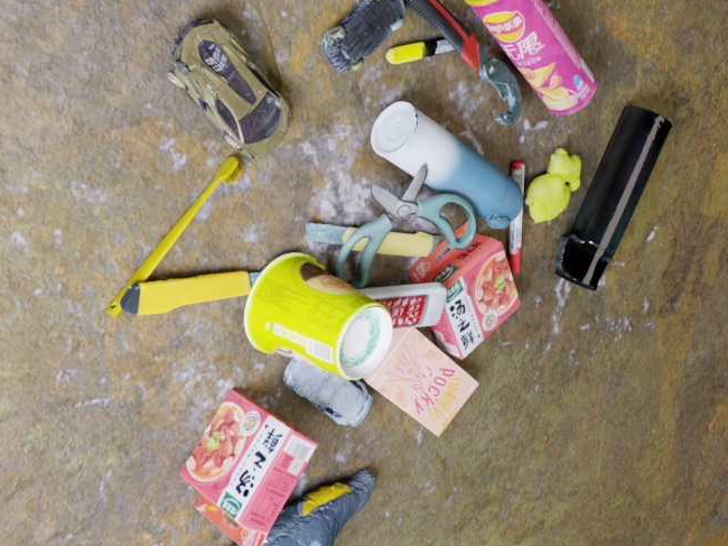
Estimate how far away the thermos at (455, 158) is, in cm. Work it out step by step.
Opposite edges: (376, 118), (519, 212)
Physical span across the line of sight ≈ 19.3 cm
Span in pixels = √((519 − 376)² + (212 − 118)²) = 171 px
Focal length ≈ 1030 px
Depth = focal length × physical span ÷ span in pixels = 1030 × 19.3 ÷ 171 = 116.3 cm
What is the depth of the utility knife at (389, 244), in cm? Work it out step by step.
Opposite edges: (306, 235), (434, 246)
Physical span across the line of sight ≈ 14.3 cm
Span in pixels = √((434 − 306)² + (246 − 235)²) = 128 px
Depth = focal length × physical span ÷ span in pixels = 1030 × 14.3 ÷ 128 = 115.1 cm
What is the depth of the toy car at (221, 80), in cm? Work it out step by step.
Opposite edges: (180, 35), (280, 141)
Physical span across the line of sight ≈ 13.7 cm
Span in pixels = √((280 − 180)² + (141 − 35)²) = 146 px
Depth = focal length × physical span ÷ span in pixels = 1030 × 13.7 ÷ 146 = 96.7 cm
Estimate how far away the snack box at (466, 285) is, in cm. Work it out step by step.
Opposite edges: (439, 243), (481, 342)
Physical span across the line of sight ≈ 13.0 cm
Span in pixels = √((481 − 439)² + (342 − 243)²) = 108 px
Depth = focal length × physical span ÷ span in pixels = 1030 × 13.0 ÷ 108 = 124.0 cm
